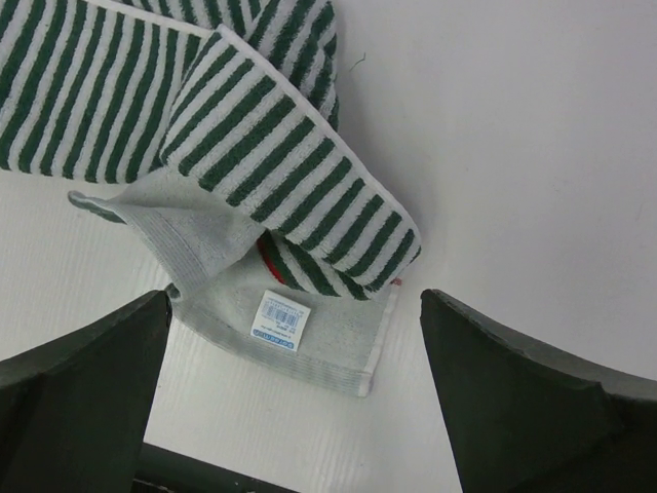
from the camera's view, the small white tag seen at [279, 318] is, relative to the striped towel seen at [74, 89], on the right.
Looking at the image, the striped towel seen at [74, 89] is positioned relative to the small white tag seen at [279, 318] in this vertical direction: up.
